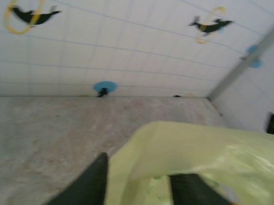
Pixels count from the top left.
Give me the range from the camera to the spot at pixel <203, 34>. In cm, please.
58.3
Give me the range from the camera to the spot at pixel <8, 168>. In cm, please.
36.0
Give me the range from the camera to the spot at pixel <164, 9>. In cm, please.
45.9
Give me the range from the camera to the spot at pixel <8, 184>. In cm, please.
34.3
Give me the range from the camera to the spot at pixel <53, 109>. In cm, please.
49.9
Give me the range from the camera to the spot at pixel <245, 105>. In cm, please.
80.4
